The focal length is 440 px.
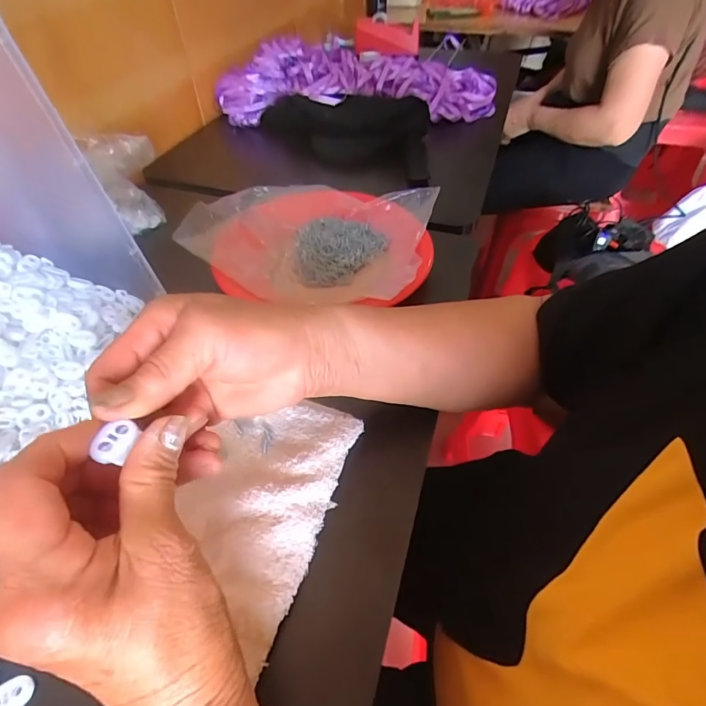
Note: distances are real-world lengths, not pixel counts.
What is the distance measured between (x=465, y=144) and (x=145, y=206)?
525 mm

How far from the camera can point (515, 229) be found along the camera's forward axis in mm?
1210

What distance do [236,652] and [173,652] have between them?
0.031 m

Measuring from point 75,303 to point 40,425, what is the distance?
0.120 meters

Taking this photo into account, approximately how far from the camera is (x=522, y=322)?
1.109 feet

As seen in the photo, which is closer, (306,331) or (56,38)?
(306,331)

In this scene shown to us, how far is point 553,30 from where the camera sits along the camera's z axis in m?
1.475

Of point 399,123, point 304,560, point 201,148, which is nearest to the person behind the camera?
point 304,560

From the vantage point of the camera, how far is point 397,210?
1.685ft

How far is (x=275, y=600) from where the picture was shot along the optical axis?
247 millimetres

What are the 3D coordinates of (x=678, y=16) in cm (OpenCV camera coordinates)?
(62.1, -64.3, 83.1)

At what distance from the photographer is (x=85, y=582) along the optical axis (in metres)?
0.147

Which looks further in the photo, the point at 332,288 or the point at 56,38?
the point at 56,38

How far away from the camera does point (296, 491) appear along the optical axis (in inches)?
11.07

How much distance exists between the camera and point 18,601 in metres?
0.138

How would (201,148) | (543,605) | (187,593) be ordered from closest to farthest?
1. (187,593)
2. (543,605)
3. (201,148)

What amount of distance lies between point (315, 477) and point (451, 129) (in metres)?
0.707

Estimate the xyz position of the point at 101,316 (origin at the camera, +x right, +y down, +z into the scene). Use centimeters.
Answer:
(-22.4, -3.3, 38.9)

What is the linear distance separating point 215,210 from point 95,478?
334mm

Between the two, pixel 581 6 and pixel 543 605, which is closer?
pixel 543 605

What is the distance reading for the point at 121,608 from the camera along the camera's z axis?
15.1 centimetres

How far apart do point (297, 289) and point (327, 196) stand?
6.24 inches

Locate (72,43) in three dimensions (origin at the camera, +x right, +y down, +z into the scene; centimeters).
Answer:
(-52.1, -57.6, 81.0)
